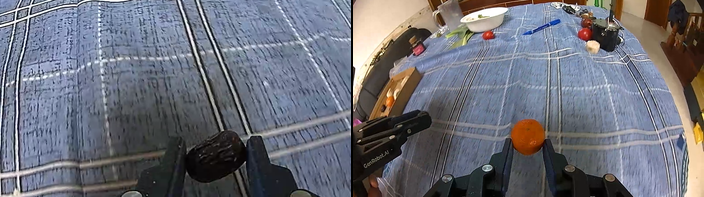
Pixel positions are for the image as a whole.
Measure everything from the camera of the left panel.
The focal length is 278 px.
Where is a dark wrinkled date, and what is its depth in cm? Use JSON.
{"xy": [216, 162], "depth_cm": 11.2}
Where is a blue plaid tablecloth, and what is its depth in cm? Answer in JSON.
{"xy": [218, 39], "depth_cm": 21.3}
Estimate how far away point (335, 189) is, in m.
0.151
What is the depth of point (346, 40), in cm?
23.1
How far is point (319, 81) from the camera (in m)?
0.199
